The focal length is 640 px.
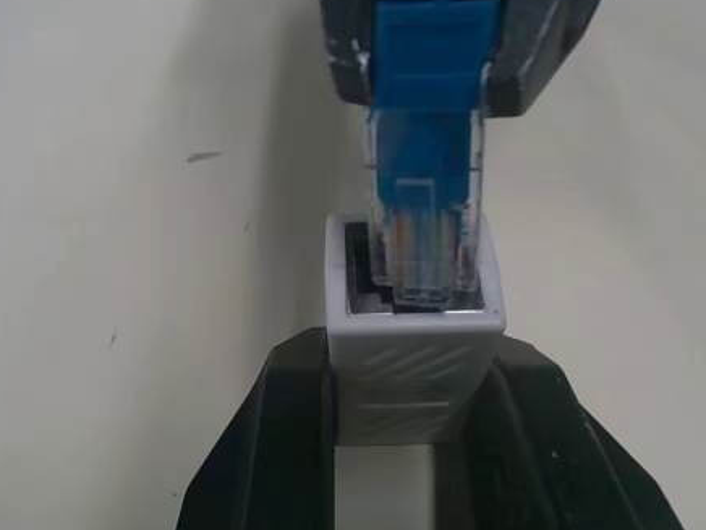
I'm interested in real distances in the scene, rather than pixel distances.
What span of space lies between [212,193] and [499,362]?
3.02 inches

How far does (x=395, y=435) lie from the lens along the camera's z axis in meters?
0.090

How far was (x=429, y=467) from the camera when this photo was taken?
0.091m

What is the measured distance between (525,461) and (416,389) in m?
0.018

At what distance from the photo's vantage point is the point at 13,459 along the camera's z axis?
0.313ft

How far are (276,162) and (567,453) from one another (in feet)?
0.307

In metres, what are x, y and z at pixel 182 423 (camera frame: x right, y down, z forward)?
(-0.027, 0.025, 0.099)

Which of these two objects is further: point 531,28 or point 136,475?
point 136,475

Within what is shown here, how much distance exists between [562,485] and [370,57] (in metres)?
0.046

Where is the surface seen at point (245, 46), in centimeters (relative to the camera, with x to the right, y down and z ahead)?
(-2.8, -5.7, 16.9)

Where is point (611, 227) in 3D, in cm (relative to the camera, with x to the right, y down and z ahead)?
(5.0, -0.7, 12.5)

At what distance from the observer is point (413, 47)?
0.062m

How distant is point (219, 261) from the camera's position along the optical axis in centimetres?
12.0

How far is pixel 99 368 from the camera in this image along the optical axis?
0.105 m

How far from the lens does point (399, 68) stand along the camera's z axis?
6.3 cm

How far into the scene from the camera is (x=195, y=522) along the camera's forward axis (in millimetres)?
61

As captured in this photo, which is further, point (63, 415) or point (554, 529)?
point (63, 415)

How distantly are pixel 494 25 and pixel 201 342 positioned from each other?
71mm

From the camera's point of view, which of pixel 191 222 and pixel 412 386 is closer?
pixel 412 386

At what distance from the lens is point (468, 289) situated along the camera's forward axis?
0.234ft
